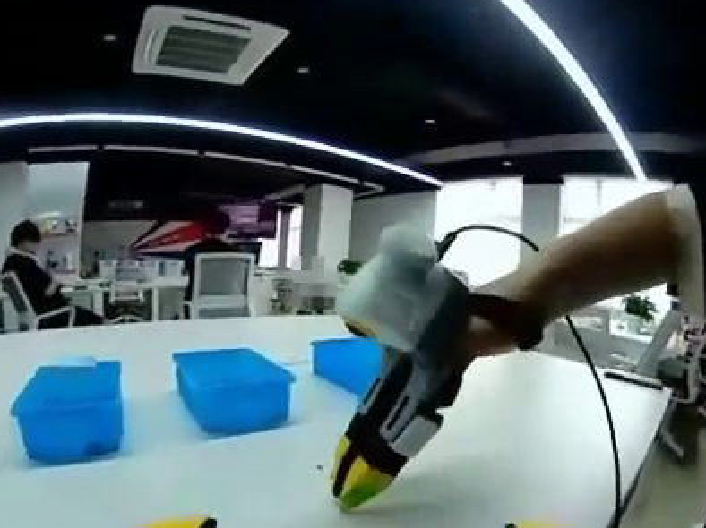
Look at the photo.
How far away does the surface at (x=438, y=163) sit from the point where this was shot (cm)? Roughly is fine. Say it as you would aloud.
four hundred ninety centimetres

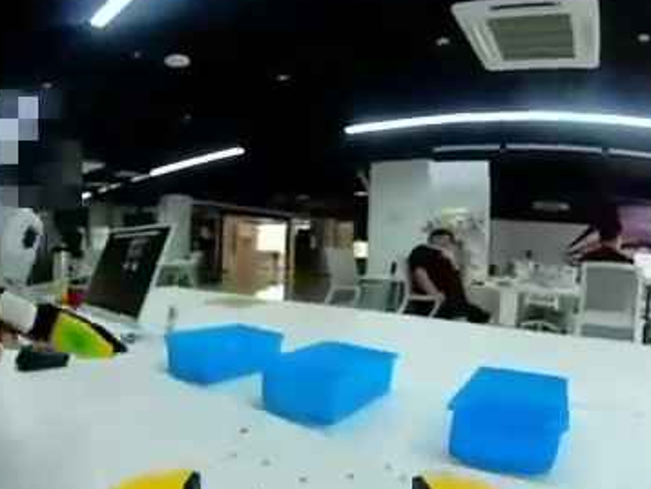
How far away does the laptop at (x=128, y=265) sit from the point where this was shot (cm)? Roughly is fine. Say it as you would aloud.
eighty-two centimetres

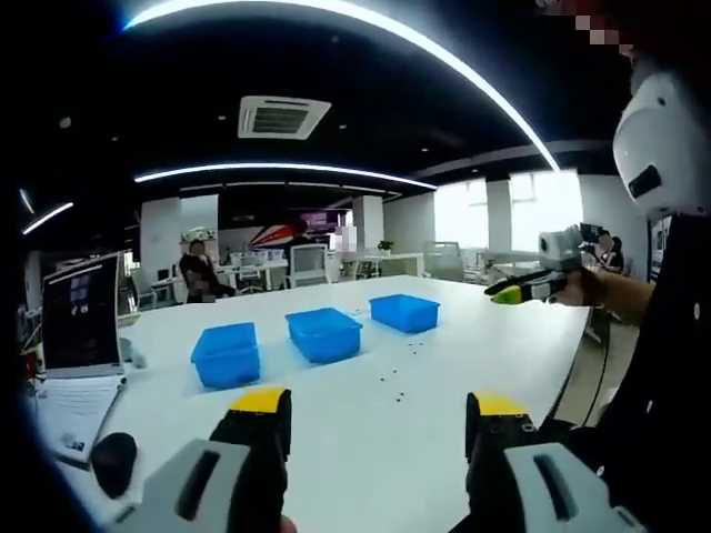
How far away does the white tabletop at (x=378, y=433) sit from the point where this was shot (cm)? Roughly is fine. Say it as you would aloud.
twenty-two centimetres

